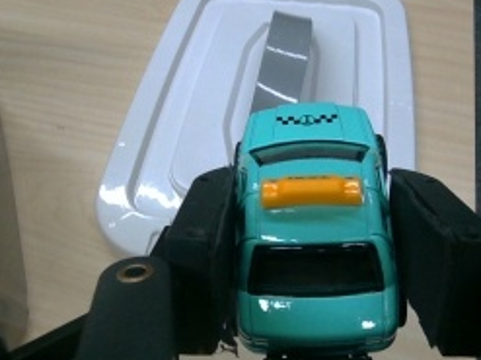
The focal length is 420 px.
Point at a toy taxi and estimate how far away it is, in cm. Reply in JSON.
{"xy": [312, 203], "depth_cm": 8.8}
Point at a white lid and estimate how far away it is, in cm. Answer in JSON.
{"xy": [209, 108], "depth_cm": 26.0}
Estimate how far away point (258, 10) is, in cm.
31.6
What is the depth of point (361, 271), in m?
0.08
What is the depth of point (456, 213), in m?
0.08
